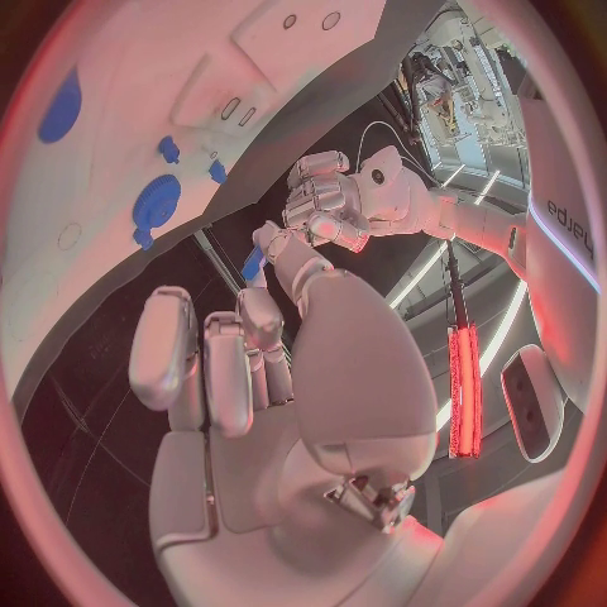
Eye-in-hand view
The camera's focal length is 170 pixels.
**Question:** Can you measure point (220, 196) to point (189, 281) (m)?
**Answer:** 0.584

**Question:** Find the distance between point (435, 367) and point (420, 291). In m, please.
**Answer:** 1.359

**Question:** how far away is point (325, 120) from point (197, 253)
In m, please.
**Answer:** 0.789

